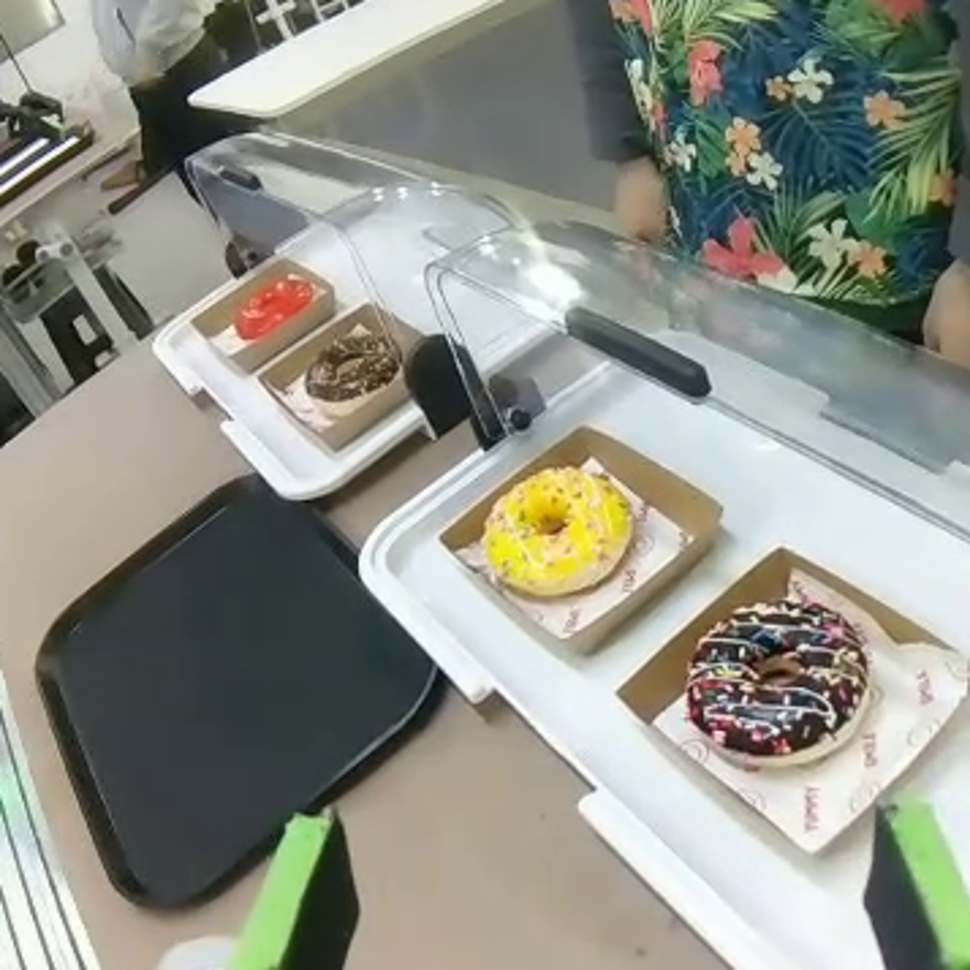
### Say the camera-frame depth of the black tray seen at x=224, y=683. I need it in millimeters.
648 mm

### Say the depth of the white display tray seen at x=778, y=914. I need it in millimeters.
425 mm

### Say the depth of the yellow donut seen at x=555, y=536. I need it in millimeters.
618 mm

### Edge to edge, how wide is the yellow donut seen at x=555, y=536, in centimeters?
9.4 cm

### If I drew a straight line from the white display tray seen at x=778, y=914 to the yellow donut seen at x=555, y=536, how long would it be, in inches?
11.0 in

